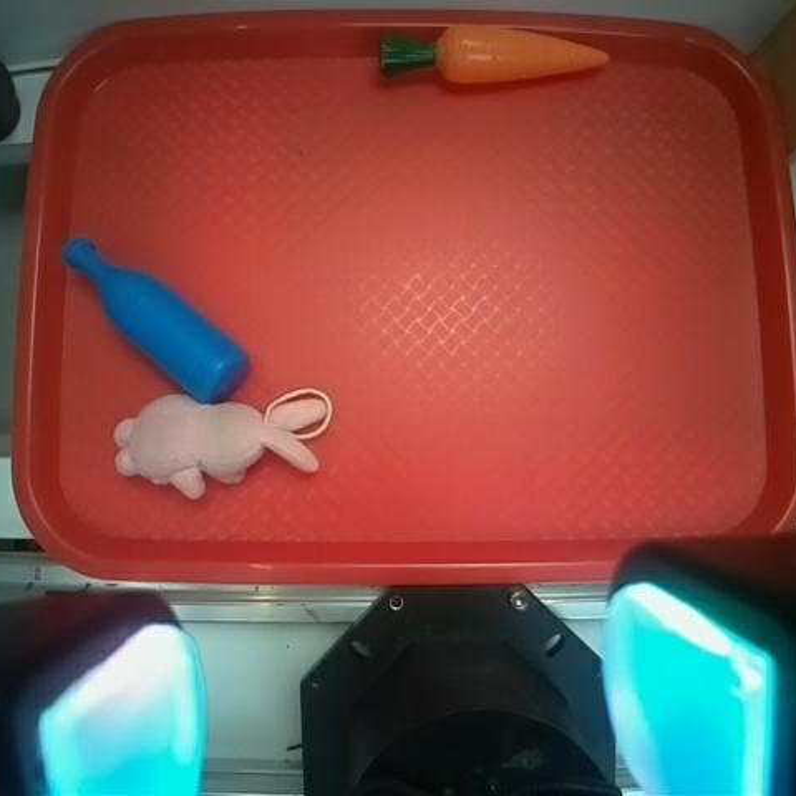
Across, is the bottle at pixel (160,325) bigger than 50 mm? Yes or no? -> No
The bunny at pixel (209,438) — depth? Use mm. -> About 248 mm
For this image, determine the depth of the bottle at pixel (160,325). Use mm. -> About 255 mm
What's the range from the camera to the carrot at pixel (499,55)? Use mm. -> About 281 mm
